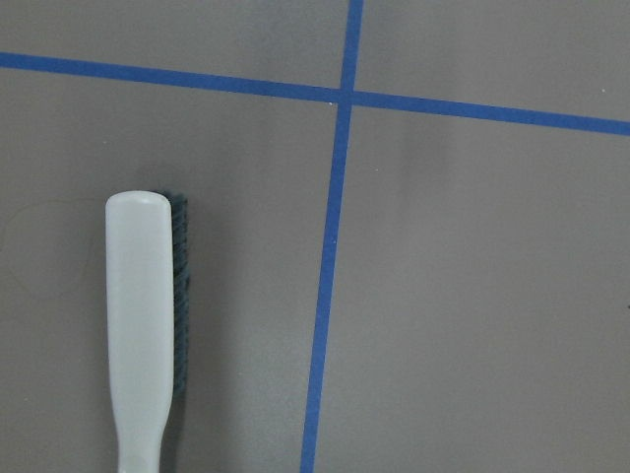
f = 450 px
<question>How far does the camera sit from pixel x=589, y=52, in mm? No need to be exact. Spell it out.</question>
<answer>three hundred twenty-eight millimetres</answer>
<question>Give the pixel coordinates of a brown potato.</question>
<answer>not in view</answer>
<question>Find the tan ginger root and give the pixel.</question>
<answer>not found</answer>
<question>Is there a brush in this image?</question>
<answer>yes</answer>
